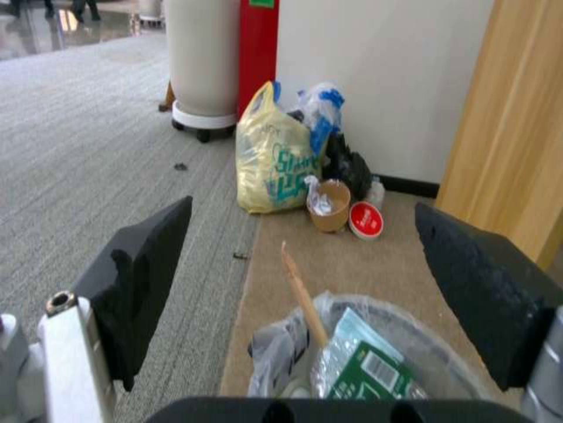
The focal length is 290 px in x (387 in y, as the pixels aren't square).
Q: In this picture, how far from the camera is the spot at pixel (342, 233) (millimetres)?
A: 950 mm
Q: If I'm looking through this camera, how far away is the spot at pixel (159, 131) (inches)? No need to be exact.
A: 57 in
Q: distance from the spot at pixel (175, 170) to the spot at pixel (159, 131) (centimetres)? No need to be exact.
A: 38 cm
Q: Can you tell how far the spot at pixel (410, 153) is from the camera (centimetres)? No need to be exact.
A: 113 cm
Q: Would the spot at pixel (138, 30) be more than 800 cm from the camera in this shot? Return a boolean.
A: false
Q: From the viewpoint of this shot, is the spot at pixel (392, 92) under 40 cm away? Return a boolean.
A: false
